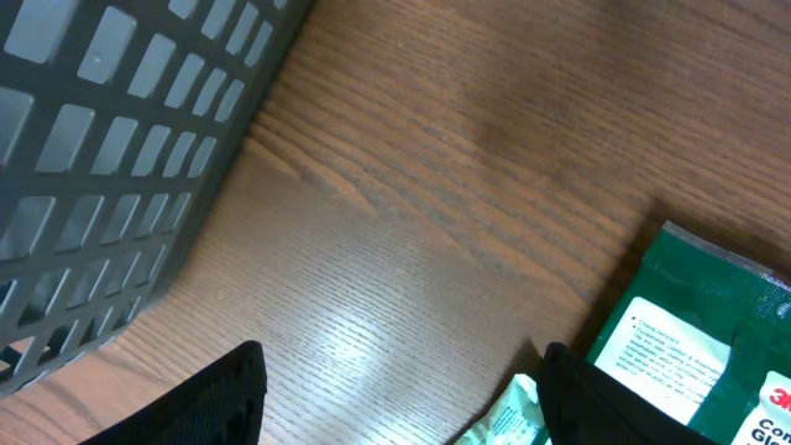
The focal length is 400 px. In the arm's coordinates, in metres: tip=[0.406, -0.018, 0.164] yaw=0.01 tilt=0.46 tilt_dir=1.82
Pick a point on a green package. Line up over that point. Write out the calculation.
Green package: pixel (693, 344)
Where the gripper would land: (427, 271)
Error right in the picture ≈ 0.142 m
Error up in the picture ≈ -0.030 m
Picture right, in the arm's axes = (cos(yaw), sin(yaw)) = (cos(0.01), sin(0.01)) = (1.000, 0.010)
Picture up, in the arm's axes = (-sin(yaw), cos(yaw)) = (-0.010, 1.000)
Move = error right × picture right + error up × picture up = 0.142 × (1.000, 0.010) + (-0.030) × (-0.010, 1.000) = (0.142, -0.029) m
Target = tip + move = (0.406, -0.018) + (0.142, -0.029) = (0.548, -0.047) m
Distance to move = √(0.142² + (-0.029)²) = 0.145 m
Lined up before the move (within 0.02 m)? 0.145 ≥ 0.02, so no
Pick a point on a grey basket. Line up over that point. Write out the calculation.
Grey basket: pixel (136, 76)
Where the gripper would land: (427, 271)
Error right in the picture ≈ -0.108 m
Error up in the picture ≈ 0.090 m
Picture right, in the arm's axes = (cos(yaw), sin(yaw)) = (cos(0.01), sin(0.01)) = (1.000, 0.010)
Picture up, in the arm's axes = (-sin(yaw), cos(yaw)) = (-0.010, 1.000)
Move = error right × picture right + error up × picture up = -0.108 × (1.000, 0.010) + 0.090 × (-0.010, 1.000) = (-0.109, 0.089) m
Target = tip + move = (0.406, -0.018) + (-0.109, 0.089) = (0.297, 0.071) m
Distance to move = √((-0.109)² + 0.089²) = 0.141 m
Lined up before the move (within 0.02 m)? 0.141 ≥ 0.02, so no
